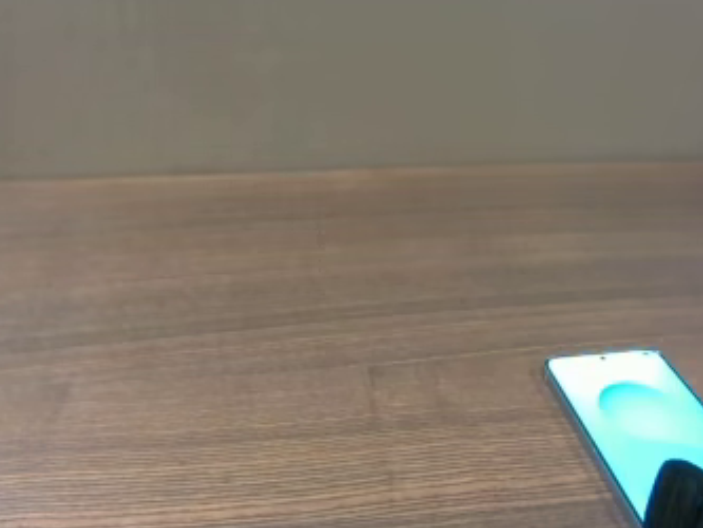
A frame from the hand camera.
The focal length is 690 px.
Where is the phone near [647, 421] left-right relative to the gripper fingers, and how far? Right: 6.3 inches.
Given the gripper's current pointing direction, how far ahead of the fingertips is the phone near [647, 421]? Approximately 7.8 inches.
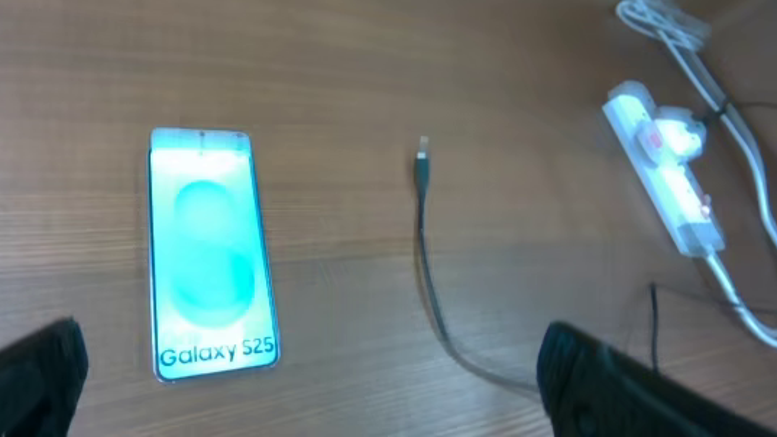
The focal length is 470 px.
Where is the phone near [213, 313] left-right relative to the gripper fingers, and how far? Left: 2.4 inches.
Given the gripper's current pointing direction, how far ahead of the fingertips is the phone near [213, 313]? Approximately 5.4 inches.
